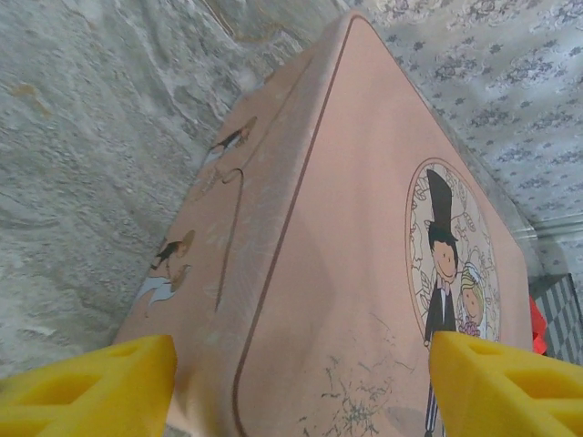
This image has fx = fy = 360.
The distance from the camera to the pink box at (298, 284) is 10.1 cm.
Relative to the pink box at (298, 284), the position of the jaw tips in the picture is lower.
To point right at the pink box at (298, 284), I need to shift 0.1 cm left and 1.2 cm up.
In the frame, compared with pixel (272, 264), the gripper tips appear lower.
